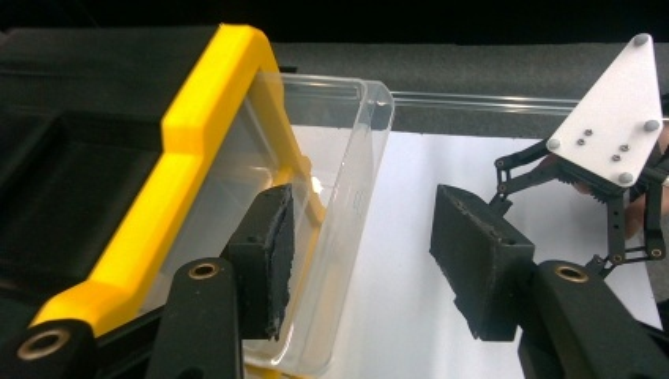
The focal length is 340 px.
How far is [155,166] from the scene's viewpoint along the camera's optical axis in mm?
128

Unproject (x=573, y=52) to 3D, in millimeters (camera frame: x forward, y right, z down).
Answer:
(1449, 1020, -584)

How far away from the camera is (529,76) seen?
142.3 centimetres

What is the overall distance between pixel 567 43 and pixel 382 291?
5.271 feet

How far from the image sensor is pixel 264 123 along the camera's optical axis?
0.19 meters

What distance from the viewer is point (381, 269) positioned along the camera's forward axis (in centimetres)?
40.7

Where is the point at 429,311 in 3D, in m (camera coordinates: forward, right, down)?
(0.375, 0.105, 0.134)

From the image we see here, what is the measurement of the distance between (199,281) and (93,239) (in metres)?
0.07

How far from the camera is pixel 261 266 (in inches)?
2.88

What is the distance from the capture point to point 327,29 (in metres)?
1.61

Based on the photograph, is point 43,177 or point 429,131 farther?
point 429,131

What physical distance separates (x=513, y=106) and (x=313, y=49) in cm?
97.8

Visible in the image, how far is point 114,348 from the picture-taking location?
6.0 cm

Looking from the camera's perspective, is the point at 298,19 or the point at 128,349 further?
the point at 298,19

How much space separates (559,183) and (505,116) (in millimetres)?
1063

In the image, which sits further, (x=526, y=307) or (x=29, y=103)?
(x=29, y=103)

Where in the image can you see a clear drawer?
[347, 158]

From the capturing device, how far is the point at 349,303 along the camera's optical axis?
39.1cm
